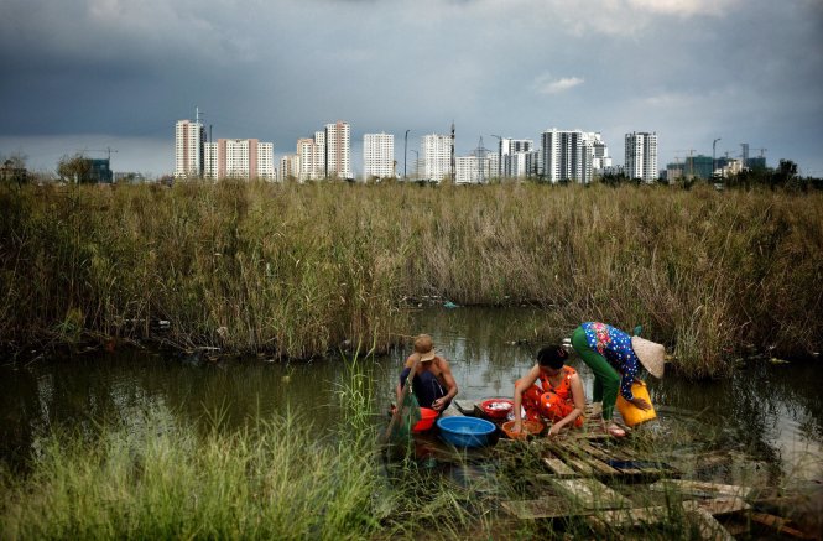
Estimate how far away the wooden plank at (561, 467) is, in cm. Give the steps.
Endpoints: (542, 459), (577, 474)
Actual size ≈ 23.2 cm
Size in the image = √((577 − 542)² + (474 − 459)²) = 38 px
Focal length ≈ 690 px
Depth = focal length × actual size / size in the image = 690 × 23.2 / 38 = 421.3 cm
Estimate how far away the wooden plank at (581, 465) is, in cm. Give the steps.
Endpoints: (565, 457), (594, 474)
Actual size ≈ 19.9 cm
Size in the image = √((594 − 565)² + (474 − 457)²) = 34 px
Depth = focal length × actual size / size in the image = 690 × 19.9 / 34 = 403.9 cm
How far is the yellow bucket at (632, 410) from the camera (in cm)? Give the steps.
Endpoints: (635, 381), (649, 421)
Actual size ≈ 31.8 cm
Size in the image = √((649 − 635)² + (421 − 381)²) = 42 px
Depth = focal length × actual size / size in the image = 690 × 31.8 / 42 = 522.4 cm
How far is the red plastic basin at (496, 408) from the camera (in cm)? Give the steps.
Endpoints: (479, 408), (513, 408)
Actual size ≈ 28.0 cm
Size in the image = 513 − 479 = 34 px
Depth = focal length × actual size / size in the image = 690 × 28.0 / 34 = 568.2 cm
